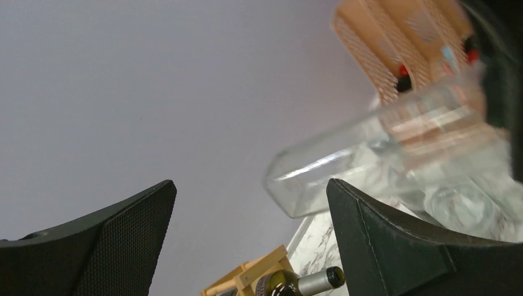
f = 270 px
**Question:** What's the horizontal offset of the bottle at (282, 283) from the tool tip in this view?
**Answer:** right by 37 millimetres

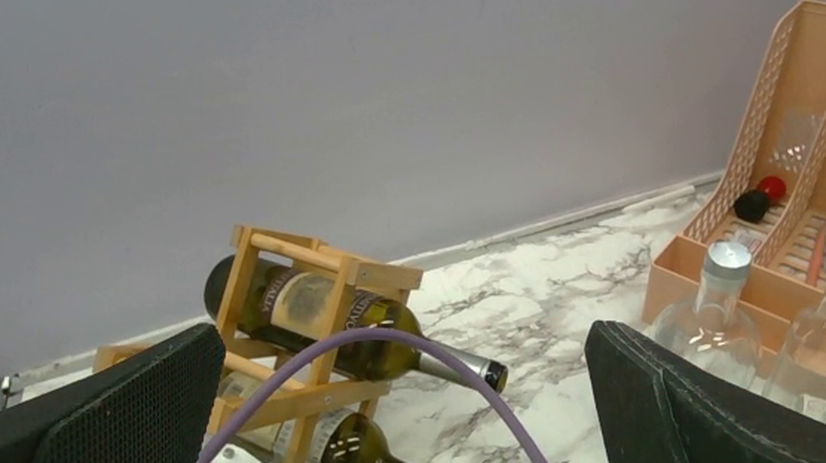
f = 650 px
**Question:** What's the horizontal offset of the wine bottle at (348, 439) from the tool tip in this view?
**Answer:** left by 65 millimetres

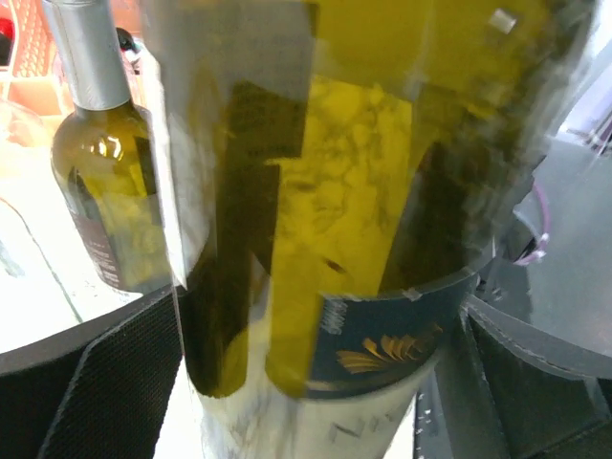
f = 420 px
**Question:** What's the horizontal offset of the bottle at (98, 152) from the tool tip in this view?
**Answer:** left by 119 millimetres

